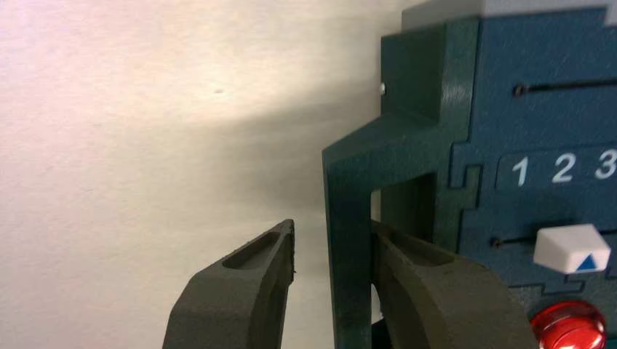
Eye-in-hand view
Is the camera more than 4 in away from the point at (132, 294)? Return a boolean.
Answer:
true
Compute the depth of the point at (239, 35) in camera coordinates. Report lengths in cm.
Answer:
17.1 cm
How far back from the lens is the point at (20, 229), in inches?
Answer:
8.1 in
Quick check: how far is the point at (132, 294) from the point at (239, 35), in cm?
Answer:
19.5 cm
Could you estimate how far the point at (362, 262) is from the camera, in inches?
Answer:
4.4 in
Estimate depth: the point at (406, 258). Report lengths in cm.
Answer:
9.2 cm
